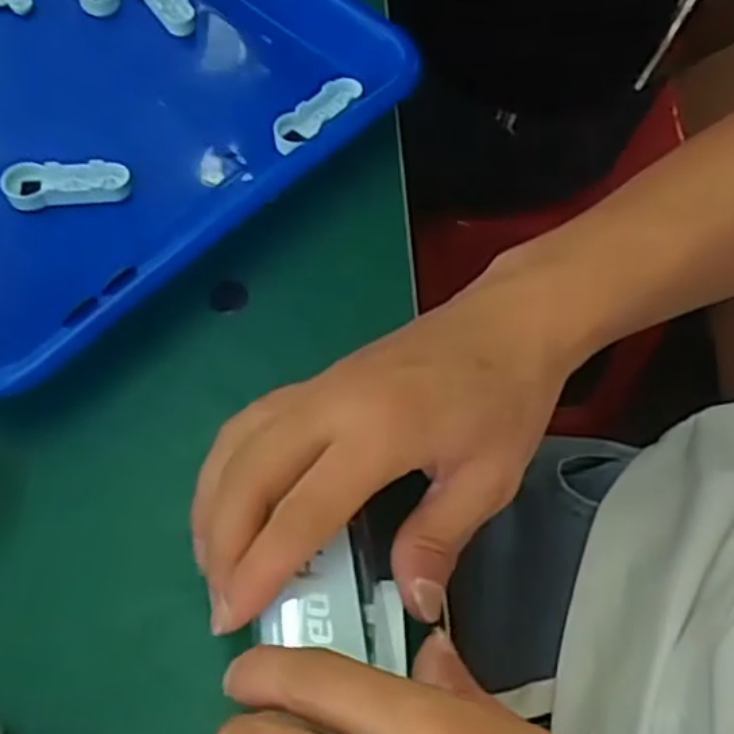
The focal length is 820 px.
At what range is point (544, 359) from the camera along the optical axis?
26.8cm

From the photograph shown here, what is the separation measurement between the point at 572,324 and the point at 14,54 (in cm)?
29.0

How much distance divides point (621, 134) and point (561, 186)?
6.3cm

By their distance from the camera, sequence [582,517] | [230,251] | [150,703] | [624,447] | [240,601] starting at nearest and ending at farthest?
[240,601], [150,703], [230,251], [582,517], [624,447]

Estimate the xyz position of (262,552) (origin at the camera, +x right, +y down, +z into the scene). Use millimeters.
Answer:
(-30, 53, 234)

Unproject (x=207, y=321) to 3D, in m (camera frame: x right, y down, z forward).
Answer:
(-0.064, -0.018, 0.329)

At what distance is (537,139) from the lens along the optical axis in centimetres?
65.9

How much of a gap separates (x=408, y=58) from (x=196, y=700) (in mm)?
273

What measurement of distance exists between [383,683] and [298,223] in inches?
7.83

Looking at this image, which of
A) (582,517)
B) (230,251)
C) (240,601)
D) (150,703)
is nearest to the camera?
(240,601)

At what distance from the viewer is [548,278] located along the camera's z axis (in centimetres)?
28.0

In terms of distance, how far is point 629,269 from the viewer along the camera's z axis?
0.917 ft

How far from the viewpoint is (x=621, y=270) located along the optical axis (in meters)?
0.279

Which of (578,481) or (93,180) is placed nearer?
(93,180)

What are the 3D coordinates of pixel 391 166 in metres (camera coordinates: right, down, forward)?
(0.011, -0.087, 0.354)

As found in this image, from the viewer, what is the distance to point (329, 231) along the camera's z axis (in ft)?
1.133

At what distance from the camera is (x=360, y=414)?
24.3 cm

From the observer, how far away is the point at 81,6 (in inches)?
15.57

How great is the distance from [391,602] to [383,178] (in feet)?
0.605

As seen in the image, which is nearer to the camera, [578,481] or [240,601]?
[240,601]

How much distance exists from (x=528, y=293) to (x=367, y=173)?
0.108m

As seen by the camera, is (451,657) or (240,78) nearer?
(451,657)

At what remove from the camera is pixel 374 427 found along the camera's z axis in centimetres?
24.2
